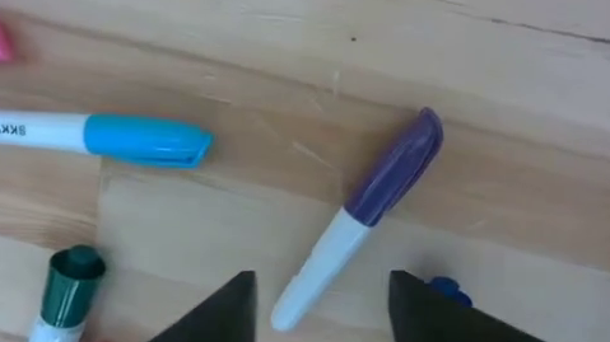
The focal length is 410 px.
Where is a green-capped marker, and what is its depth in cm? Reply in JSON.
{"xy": [63, 305], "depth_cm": 14.2}
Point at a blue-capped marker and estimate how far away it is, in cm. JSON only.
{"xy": [83, 134], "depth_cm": 12.6}
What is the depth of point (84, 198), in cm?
14.4
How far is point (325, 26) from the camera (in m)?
0.119
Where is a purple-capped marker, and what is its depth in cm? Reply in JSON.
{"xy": [364, 216], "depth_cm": 12.8}
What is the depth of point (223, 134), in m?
0.132
